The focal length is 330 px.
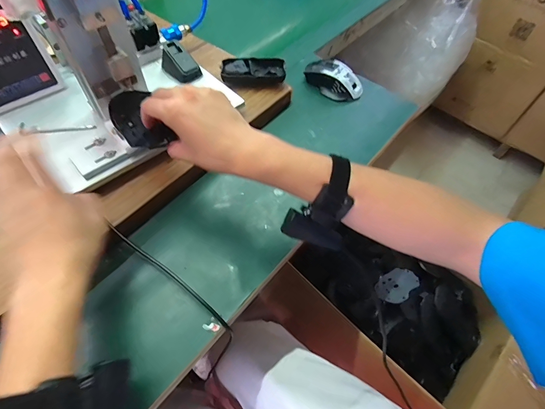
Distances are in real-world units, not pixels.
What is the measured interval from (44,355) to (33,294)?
5.7 cm

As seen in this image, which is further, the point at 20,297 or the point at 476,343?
the point at 476,343

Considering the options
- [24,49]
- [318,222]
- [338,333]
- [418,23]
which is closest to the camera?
[318,222]

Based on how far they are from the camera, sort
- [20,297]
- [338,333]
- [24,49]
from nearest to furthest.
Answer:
[20,297] → [24,49] → [338,333]

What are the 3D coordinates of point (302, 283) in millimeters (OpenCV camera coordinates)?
(73, 191, 786)

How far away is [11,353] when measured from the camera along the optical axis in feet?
0.82

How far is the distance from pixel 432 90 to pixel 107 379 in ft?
4.08

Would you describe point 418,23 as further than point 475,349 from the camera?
Yes

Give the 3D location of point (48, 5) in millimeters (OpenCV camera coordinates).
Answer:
(-221, -196, 321)

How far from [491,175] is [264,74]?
62.90 inches

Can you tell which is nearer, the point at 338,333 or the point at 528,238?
the point at 528,238

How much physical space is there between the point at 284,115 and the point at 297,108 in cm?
2.7

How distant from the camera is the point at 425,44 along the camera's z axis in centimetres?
102.4

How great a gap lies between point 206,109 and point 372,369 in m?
0.67

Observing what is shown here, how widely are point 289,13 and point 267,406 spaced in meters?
1.45

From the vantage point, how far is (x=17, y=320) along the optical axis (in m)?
0.27

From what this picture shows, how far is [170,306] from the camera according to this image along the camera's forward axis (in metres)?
0.38

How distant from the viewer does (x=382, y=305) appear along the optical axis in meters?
0.78

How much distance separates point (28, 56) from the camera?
45.3 centimetres

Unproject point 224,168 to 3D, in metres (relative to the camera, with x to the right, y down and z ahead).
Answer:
(-0.051, -0.038, 0.344)

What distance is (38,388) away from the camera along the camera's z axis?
23.7 cm

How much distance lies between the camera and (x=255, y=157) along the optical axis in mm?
331

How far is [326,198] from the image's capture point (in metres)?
0.33
